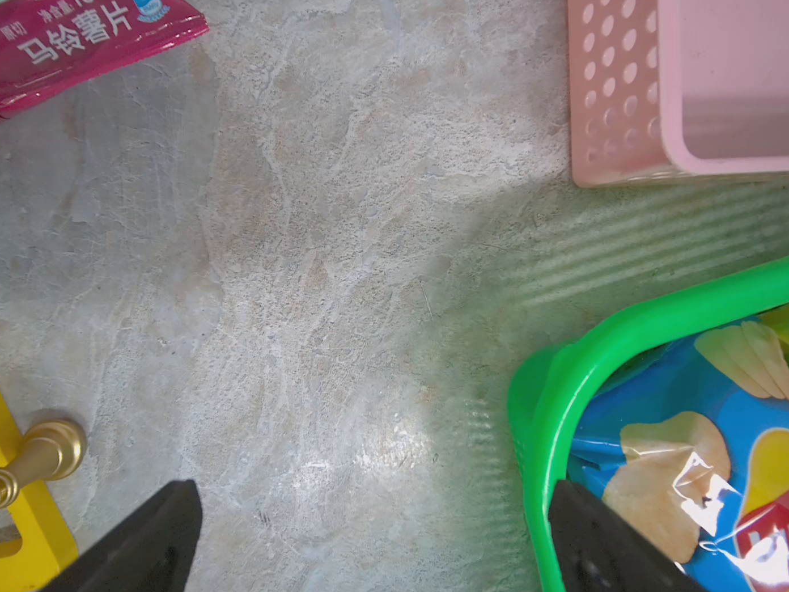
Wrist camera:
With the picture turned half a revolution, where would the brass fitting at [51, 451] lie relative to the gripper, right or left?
right

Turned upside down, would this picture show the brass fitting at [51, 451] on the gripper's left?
no

